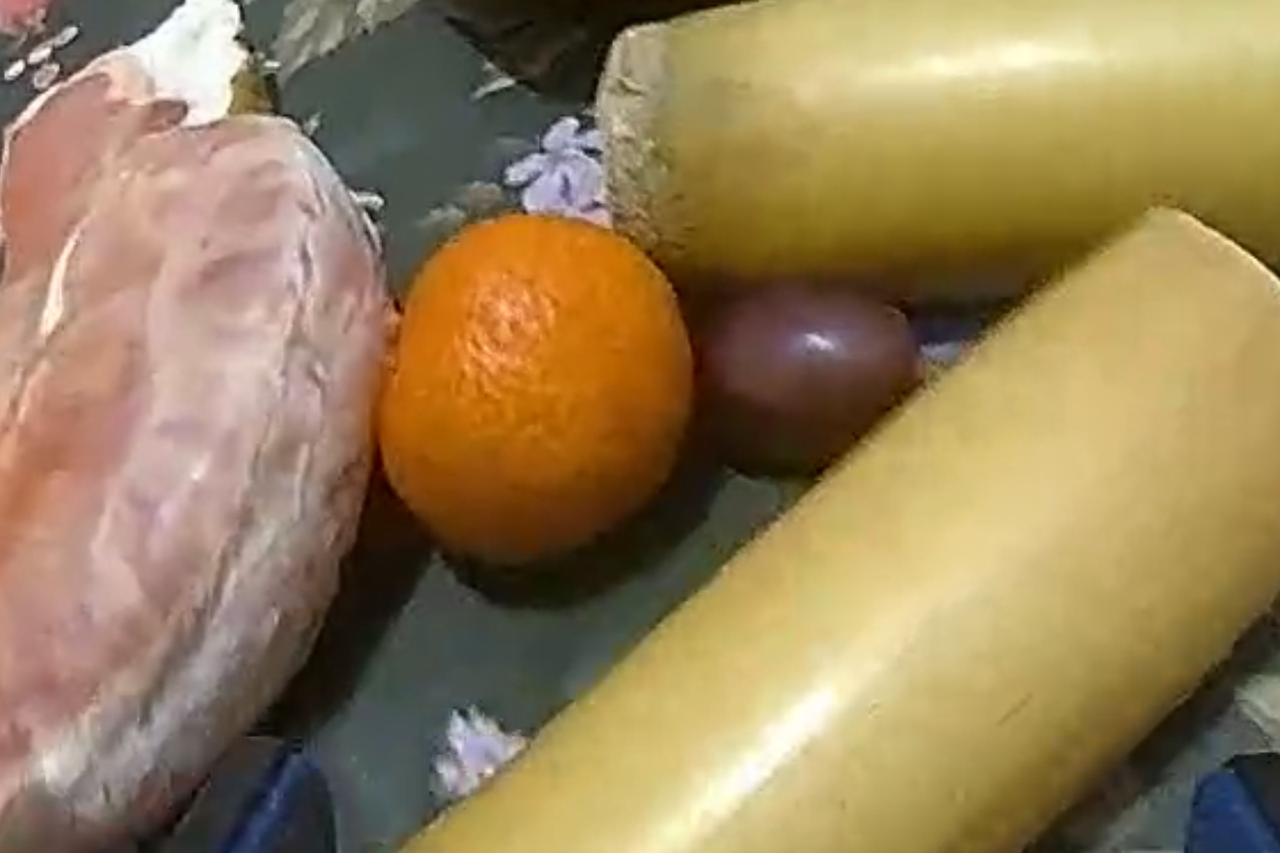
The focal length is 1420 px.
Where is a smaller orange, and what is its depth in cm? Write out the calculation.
Location: (536, 408)
Edge pixels: (497, 563), (580, 223)
Apparent size = √((580 - 497)² + (563 - 223)²) = 350 px
Physical size ≈ 3.6 cm
Depth = focal length · physical size / apparent size = 1420 · 3.6 / 350 = 14.6 cm
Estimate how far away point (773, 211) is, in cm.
15.1
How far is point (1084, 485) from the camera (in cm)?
11.1
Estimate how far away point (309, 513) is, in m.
0.137
